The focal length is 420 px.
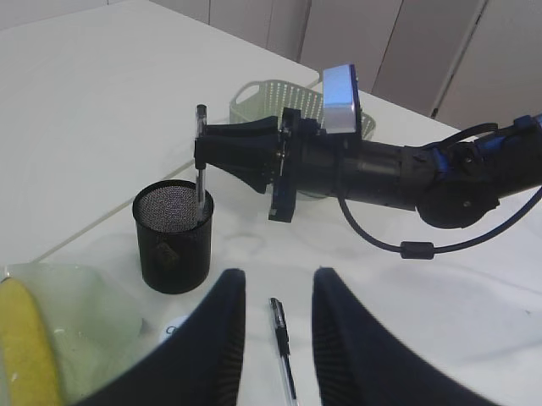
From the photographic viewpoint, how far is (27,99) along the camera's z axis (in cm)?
73.0

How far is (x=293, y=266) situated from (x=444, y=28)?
5.642 ft

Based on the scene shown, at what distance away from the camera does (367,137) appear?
63.3cm

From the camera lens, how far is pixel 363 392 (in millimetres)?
63

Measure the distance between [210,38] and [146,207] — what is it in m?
0.700

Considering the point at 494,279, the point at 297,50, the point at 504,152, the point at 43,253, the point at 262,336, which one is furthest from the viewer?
the point at 297,50

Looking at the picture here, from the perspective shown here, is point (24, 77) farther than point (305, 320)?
Yes

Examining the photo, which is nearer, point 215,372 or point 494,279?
point 215,372

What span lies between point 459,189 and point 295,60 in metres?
2.010

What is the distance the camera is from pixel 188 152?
2.230 ft

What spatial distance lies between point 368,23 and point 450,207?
184.2cm

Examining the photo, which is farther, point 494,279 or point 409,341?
point 494,279

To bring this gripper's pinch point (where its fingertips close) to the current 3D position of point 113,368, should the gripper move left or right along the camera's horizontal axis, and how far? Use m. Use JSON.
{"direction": "left", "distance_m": 0.155}

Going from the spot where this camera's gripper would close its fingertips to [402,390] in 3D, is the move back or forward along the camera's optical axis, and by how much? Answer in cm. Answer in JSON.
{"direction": "back", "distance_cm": 5.7}

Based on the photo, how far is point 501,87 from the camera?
1.867m

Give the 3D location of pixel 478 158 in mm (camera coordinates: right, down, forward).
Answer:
(182, -27, 369)

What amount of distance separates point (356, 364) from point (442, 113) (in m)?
2.195

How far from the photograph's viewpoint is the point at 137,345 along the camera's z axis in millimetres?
425

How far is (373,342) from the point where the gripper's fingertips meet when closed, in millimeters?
44

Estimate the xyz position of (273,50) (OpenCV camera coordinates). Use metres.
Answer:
(0.013, -0.670, 2.015)

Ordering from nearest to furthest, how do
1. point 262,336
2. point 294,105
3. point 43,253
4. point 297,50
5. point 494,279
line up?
1. point 262,336
2. point 43,253
3. point 494,279
4. point 294,105
5. point 297,50

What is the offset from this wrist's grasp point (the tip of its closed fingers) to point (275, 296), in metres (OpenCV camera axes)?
(0.003, 0.095, 0.370)

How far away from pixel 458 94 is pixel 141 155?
1.752m

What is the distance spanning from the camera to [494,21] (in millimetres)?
1745

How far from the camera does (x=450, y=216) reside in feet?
1.268

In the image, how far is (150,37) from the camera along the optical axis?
39.05 inches

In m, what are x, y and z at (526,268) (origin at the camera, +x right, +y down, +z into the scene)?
(0.352, 0.110, 0.580)
